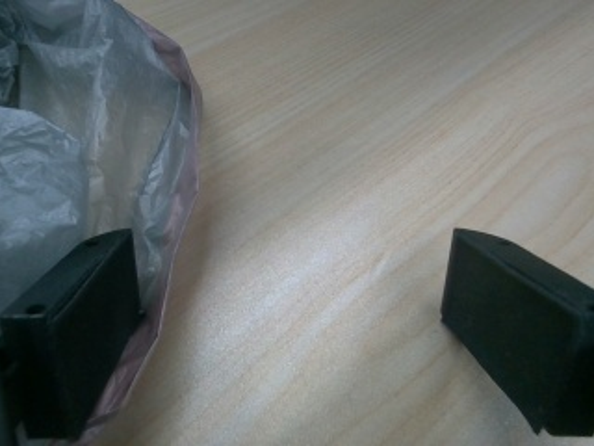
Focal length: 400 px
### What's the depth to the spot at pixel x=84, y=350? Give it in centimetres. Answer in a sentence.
The camera sees the spot at pixel x=84, y=350 at a depth of 6.8 cm.

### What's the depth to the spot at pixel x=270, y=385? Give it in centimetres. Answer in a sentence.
The camera sees the spot at pixel x=270, y=385 at a depth of 9.9 cm.

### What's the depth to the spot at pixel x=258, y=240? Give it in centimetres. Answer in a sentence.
The camera sees the spot at pixel x=258, y=240 at a depth of 12.0 cm.

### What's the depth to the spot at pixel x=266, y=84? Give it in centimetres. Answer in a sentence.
The camera sees the spot at pixel x=266, y=84 at a depth of 15.7 cm.

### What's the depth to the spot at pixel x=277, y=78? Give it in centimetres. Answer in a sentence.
The camera sees the spot at pixel x=277, y=78 at a depth of 15.9 cm.

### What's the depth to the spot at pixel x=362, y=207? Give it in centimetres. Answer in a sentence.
The camera sees the spot at pixel x=362, y=207 at a depth of 12.9 cm.

